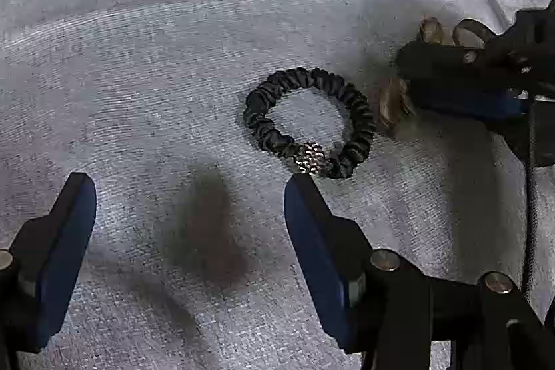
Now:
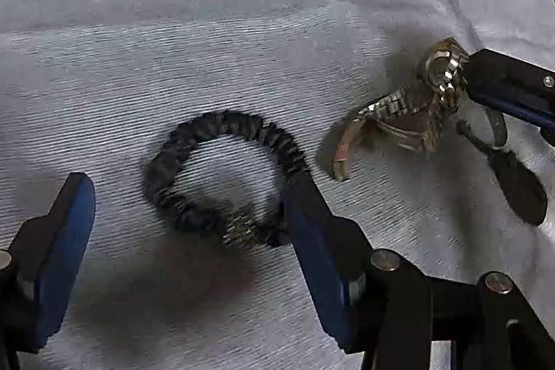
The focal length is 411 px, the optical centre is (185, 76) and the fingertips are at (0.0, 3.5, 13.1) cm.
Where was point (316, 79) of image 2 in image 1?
[359, 42]
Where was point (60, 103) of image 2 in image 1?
[150, 65]
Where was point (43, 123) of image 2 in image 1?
[137, 82]
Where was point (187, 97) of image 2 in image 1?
[256, 57]
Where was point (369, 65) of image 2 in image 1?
[402, 31]
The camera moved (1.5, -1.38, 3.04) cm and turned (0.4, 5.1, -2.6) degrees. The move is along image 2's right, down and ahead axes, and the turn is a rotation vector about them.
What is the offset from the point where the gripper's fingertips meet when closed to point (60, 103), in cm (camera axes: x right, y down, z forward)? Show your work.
Match in image 1: (150, 65)
Lens distortion: small
Corrected for the turn = (150, 65) rotated by (-0.4, -5.1, 2.6) degrees = (113, 65)
Shift in x = 113 - 60 = 53 px
Pixels from centre = 113 - 185 = -72 px
Depth = (focal length * move right - pixels from centre * move ahead) / shift = (411 * 1.5 - (-72) * 3.04) / 53 = (616.5 - (-218.88)) / 53 = 835.38 / 53 = 15.8 cm
Right of the camera ≈ -5.0 cm
Down from the camera ≈ 1.1 cm
Offset = (right, down, depth) - fingertips = (-5.0, 1.1, 15.8) - (0.0, 3.5, 13.1) = (-5.0, -2.4, 2.7) cm
Between the fingers? no
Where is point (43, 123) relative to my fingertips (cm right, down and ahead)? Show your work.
Match in image 1: (137, 82)
Lens distortion: too large to triangulate
Depth by eye ≈ 14.3 cm
Right of the camera ≈ -5.2 cm
Down from the camera ≈ 1.7 cm
Offset = (right, down, depth) - fingertips = (-5.2, 1.7, 14.3) - (0.0, 3.5, 13.1) = (-5.2, -1.8, 1.2) cm
Between the fingers? no
